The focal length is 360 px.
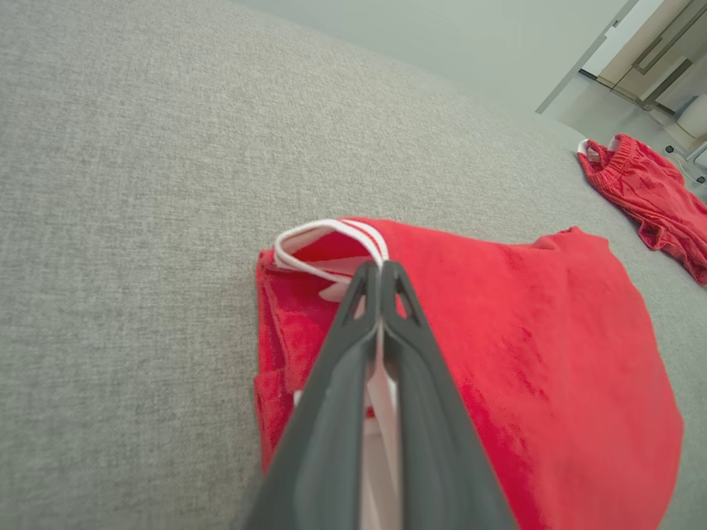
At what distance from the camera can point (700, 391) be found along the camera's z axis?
0.249 m

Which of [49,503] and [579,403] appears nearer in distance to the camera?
[49,503]

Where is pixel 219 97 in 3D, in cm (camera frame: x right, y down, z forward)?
(-7.0, -8.7, 18.5)

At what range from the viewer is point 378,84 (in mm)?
281

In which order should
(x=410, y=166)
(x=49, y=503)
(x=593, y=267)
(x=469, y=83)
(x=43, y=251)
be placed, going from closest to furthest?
(x=49, y=503), (x=43, y=251), (x=593, y=267), (x=410, y=166), (x=469, y=83)

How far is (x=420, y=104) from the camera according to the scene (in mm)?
290

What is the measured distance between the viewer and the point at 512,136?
342 mm

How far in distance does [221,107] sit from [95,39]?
0.236 feet

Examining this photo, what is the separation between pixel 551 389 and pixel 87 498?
0.143 meters

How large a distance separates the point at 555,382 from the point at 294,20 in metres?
0.644

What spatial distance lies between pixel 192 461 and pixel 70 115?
140 millimetres

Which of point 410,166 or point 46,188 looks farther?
point 410,166

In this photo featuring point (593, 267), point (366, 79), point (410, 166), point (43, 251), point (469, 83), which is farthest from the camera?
point (469, 83)

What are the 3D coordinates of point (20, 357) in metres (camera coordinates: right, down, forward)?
(-0.092, 0.026, 0.099)

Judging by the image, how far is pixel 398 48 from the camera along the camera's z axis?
0.634 m

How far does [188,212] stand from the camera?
140 millimetres

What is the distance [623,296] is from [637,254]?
18.0 cm

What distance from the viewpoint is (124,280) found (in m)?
0.119

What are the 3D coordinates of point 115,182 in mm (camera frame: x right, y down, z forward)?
(-89, -31, 134)

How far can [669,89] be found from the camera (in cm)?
287.7

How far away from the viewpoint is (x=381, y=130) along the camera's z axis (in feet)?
0.760

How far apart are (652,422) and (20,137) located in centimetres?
27.2

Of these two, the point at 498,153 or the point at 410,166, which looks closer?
the point at 410,166
